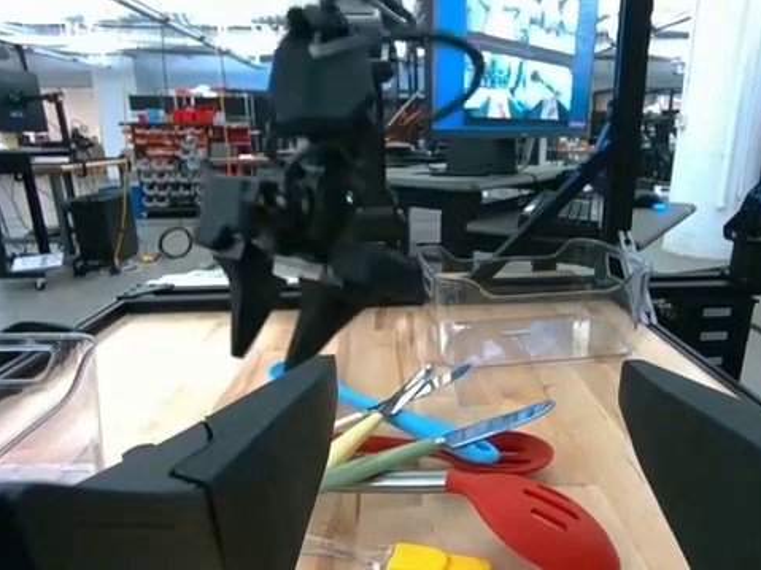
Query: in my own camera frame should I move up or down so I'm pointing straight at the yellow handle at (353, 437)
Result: For the jaws to point directly at the yellow handle at (353, 437), the camera frame direction is down.
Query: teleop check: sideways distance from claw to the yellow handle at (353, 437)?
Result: The TCP must translate sideways to align with the yellow handle at (353, 437), by 0.07 meters left.
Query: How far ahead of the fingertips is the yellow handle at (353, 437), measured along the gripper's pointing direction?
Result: The fingertips would come level with the yellow handle at (353, 437) after a forward move of 0.24 meters.
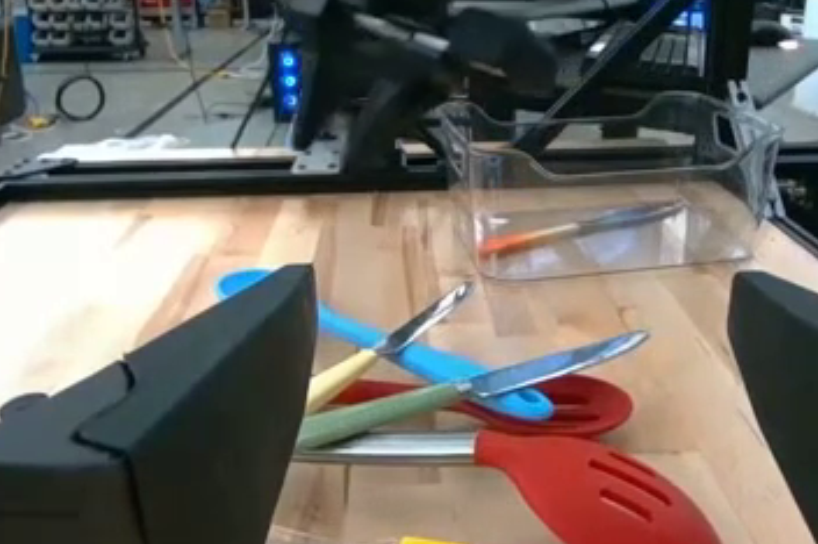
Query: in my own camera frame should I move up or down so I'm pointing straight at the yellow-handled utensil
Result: For the jaws to point directly at the yellow-handled utensil, the camera frame direction is down.
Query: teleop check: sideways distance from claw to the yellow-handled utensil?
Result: The TCP must translate sideways to align with the yellow-handled utensil, by 0.08 meters left.
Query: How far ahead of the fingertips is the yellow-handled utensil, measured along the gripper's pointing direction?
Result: The fingertips would come level with the yellow-handled utensil after a forward move of 0.24 meters.
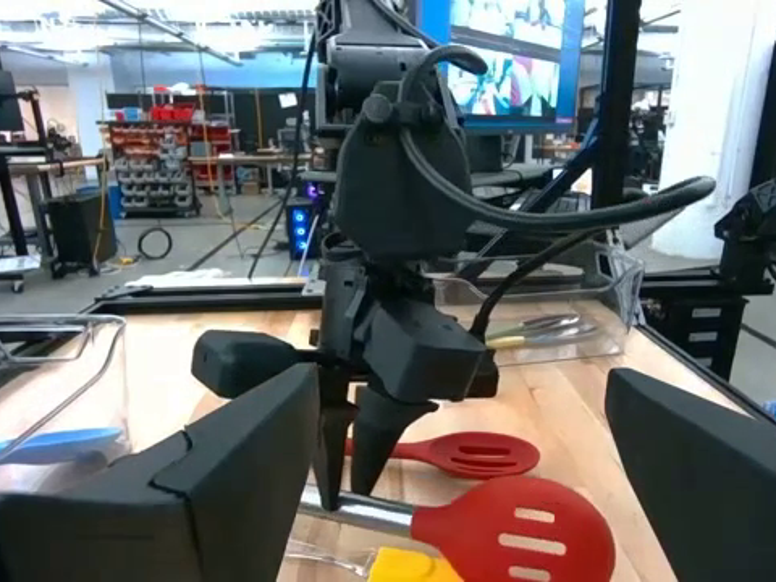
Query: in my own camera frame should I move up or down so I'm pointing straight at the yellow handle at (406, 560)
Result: For the jaws to point directly at the yellow handle at (406, 560), the camera frame direction is down.
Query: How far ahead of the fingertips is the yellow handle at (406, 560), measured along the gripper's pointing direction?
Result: The fingertips would come level with the yellow handle at (406, 560) after a forward move of 0.14 meters.
